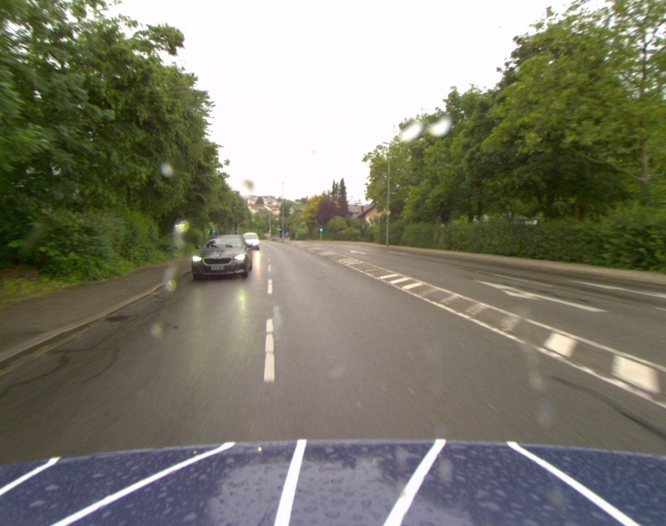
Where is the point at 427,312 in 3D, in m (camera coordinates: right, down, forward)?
(1.80, 0.95, 8.26)

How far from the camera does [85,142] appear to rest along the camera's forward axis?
11.3 meters

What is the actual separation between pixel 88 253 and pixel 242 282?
471 cm

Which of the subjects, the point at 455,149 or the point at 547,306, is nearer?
the point at 547,306

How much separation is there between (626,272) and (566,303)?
25.2 ft

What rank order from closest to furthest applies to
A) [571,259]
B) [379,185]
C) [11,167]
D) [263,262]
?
[11,167]
[571,259]
[263,262]
[379,185]

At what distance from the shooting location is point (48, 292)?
34.1 feet

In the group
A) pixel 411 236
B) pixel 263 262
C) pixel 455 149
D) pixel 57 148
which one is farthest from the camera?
pixel 411 236

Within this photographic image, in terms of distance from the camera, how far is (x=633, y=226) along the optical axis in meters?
15.3

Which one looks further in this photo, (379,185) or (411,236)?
(379,185)

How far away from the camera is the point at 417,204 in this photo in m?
36.2

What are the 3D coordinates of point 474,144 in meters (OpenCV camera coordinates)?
(7.52, -6.48, 22.51)

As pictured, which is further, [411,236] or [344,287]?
[411,236]

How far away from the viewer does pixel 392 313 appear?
8309 millimetres

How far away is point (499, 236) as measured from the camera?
78.9ft

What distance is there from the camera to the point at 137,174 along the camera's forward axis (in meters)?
12.9

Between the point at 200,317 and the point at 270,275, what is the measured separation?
7.16 m

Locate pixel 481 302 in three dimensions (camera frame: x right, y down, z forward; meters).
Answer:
(3.23, 0.85, 9.49)

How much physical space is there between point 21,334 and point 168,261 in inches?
570

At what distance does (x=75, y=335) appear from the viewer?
6.65 meters

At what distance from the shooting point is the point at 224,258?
13436 mm

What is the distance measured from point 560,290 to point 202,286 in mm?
10436

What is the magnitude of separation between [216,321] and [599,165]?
1660 centimetres
